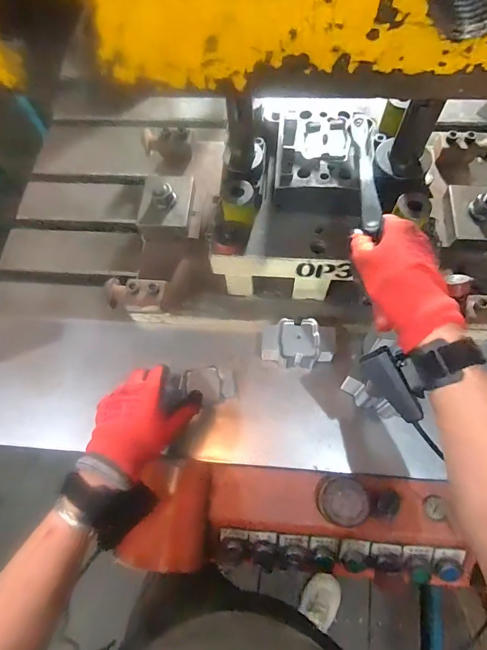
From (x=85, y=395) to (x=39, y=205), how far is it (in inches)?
15.30

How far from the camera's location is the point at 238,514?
1.673 feet

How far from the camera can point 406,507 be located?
1.647 feet

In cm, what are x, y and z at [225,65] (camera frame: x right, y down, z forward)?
(-0.7, -10.1, 14.8)

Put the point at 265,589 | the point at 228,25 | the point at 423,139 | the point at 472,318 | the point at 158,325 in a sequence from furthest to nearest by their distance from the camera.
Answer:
the point at 265,589
the point at 158,325
the point at 472,318
the point at 423,139
the point at 228,25

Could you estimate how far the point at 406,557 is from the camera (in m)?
0.50

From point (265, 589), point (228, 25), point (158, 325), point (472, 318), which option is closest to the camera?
point (228, 25)

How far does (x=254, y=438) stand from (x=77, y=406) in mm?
267

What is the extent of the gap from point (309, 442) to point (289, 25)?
1.576 ft

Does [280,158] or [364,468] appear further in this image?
[364,468]

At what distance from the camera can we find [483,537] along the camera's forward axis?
283mm

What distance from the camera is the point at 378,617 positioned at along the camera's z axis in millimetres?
1123

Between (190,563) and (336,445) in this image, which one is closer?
(190,563)

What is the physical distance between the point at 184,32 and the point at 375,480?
1.803ft

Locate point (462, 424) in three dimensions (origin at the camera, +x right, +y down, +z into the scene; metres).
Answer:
(0.168, 0.076, 0.292)

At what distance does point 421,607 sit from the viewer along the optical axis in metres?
1.14

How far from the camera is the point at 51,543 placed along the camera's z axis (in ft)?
1.17

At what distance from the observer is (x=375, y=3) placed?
4.94 inches

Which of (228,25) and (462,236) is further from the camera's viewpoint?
(462,236)

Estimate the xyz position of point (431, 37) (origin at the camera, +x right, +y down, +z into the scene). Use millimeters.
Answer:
(66, -101, 134)

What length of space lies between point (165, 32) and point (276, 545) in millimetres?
544

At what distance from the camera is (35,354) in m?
0.57

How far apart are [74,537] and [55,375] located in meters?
0.27
